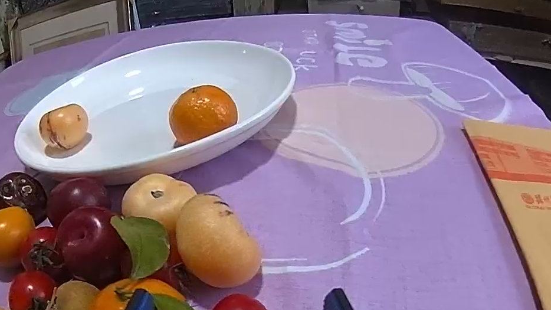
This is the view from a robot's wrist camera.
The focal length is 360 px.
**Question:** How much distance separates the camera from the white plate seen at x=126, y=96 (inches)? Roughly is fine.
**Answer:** 14 in.

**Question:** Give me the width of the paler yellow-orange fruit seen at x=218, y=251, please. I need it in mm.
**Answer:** 44 mm.

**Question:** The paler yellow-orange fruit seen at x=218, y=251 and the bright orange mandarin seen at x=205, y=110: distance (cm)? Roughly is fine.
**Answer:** 12 cm.

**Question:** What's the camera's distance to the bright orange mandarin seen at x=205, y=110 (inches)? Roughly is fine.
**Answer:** 9 in.

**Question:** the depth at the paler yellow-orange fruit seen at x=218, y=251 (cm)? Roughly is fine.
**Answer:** 15 cm.

